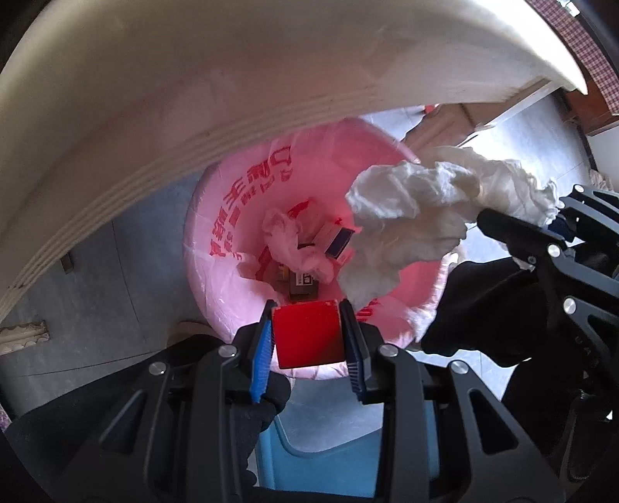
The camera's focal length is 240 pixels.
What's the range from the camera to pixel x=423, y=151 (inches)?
13.6 inches.
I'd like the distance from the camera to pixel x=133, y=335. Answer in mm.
414 millimeters.
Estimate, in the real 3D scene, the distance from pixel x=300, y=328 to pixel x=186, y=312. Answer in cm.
42.8 centimeters.
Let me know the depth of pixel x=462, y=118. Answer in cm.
23.5 centimeters.
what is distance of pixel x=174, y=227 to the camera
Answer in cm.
44.1 centimeters.
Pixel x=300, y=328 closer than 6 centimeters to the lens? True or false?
False.
